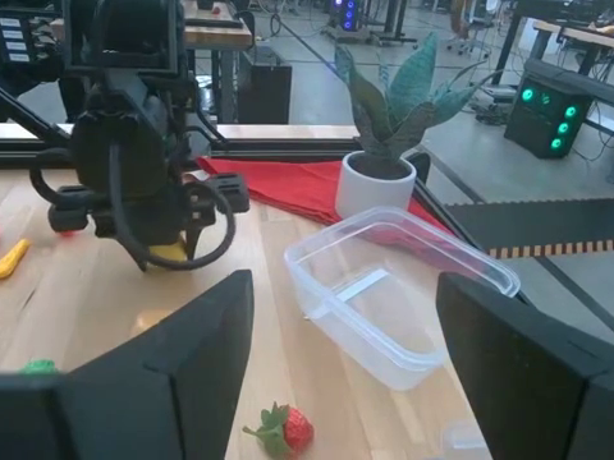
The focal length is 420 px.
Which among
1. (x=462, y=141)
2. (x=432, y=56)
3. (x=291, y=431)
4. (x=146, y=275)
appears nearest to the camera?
(x=291, y=431)

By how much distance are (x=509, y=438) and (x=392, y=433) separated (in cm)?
27.7

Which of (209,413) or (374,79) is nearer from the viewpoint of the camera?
(209,413)

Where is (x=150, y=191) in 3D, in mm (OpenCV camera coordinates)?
(-109, -27, 284)

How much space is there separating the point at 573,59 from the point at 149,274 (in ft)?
13.519

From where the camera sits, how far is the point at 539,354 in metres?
0.066

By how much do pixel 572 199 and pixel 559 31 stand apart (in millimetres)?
1589

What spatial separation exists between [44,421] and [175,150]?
0.272m

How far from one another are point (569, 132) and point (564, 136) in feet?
0.138

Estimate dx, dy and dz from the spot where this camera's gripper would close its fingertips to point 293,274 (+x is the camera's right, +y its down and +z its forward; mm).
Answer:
(-21, 22, 265)

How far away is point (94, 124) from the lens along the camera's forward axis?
0.254m

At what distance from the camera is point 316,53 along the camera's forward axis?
4.819m

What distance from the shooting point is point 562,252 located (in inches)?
80.76

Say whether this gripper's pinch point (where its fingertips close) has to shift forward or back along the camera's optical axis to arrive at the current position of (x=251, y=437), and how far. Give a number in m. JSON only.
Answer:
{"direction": "forward", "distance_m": 0.199}

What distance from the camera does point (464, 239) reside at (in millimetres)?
529

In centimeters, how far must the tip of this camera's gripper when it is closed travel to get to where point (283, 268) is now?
36.8

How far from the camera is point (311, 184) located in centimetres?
63.2

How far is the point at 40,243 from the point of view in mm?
469

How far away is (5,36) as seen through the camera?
162.7cm

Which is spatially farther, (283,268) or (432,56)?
(432,56)

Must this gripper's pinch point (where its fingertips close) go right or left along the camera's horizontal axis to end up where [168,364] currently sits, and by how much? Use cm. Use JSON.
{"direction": "left", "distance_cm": 2.9}

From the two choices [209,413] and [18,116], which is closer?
[209,413]

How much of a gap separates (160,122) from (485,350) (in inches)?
9.93

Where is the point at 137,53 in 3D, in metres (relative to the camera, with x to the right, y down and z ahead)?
(-0.124, -0.130, 0.297)

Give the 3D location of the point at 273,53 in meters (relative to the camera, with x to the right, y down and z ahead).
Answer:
(-0.215, -1.113, 2.571)

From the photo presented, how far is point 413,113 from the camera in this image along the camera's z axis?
18.16 inches

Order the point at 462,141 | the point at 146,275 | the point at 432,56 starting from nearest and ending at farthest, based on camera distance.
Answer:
the point at 146,275 < the point at 432,56 < the point at 462,141
